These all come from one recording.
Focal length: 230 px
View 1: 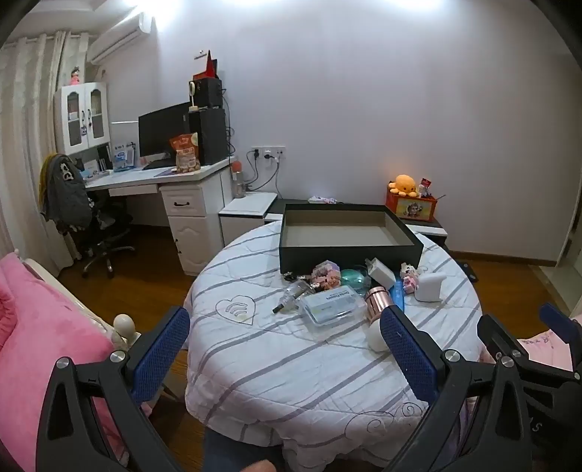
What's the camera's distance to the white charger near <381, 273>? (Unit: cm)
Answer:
37.0 centimetres, roughly.
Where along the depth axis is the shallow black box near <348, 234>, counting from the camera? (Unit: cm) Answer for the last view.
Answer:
The shallow black box near <348, 234> sits about 55.6 centimetres away.
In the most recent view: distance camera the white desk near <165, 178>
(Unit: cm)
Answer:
116.9 centimetres or so.
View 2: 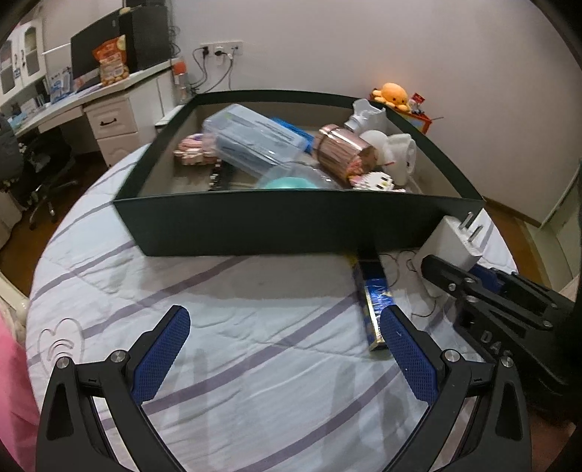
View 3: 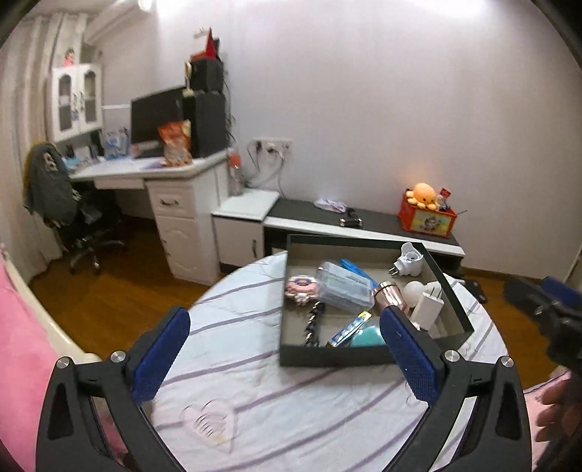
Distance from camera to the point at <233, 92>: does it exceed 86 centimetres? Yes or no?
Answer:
yes
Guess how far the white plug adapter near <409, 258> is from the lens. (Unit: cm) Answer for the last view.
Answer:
About 41.2 centimetres from the camera.
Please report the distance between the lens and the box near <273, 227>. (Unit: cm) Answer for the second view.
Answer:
I'd estimate 13.7 centimetres.
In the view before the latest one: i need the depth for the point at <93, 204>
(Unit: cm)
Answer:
Somewhere near 18.0 centimetres.
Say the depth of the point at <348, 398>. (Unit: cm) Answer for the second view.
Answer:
The depth is 10.8 centimetres.
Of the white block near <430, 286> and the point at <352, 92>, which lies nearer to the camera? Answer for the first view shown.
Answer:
The white block near <430, 286> is the nearer one.
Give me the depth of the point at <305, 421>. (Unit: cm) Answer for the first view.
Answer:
The camera is 19.5 centimetres from the point at <305, 421>.
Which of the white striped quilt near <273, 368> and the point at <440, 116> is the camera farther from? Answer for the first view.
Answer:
The point at <440, 116>, by depth.
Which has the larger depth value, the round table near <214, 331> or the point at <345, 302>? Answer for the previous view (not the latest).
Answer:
The point at <345, 302> is further.
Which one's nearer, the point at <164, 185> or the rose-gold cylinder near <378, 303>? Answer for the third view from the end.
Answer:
The rose-gold cylinder near <378, 303> is in front.
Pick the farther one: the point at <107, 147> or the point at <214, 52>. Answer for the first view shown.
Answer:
That's the point at <107, 147>.
